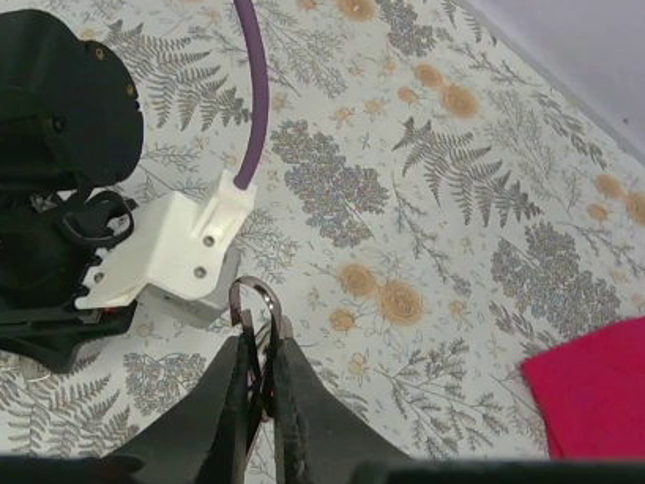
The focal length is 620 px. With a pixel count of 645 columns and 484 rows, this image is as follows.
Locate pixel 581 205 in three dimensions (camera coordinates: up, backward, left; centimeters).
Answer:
(3.5, -63.2, -25.3)

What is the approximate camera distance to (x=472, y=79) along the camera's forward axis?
0.661 m

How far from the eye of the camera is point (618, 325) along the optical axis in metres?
0.565

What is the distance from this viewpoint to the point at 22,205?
0.875ft

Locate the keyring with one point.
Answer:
(256,303)

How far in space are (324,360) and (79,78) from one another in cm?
30.9

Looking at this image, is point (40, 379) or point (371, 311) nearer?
point (40, 379)

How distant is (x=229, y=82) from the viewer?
56.0 cm

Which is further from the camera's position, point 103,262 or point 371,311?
point 371,311

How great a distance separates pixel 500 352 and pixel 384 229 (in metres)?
0.142

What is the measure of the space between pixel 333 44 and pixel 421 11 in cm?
12.5

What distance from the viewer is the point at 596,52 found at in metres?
0.684

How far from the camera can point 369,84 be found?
0.613 meters

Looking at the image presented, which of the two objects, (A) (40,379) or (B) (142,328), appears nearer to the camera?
(A) (40,379)

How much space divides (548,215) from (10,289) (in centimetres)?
48.9

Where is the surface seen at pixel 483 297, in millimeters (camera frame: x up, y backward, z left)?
(-48, -548, -138)

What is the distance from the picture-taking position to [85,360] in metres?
0.419

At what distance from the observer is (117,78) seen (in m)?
0.243
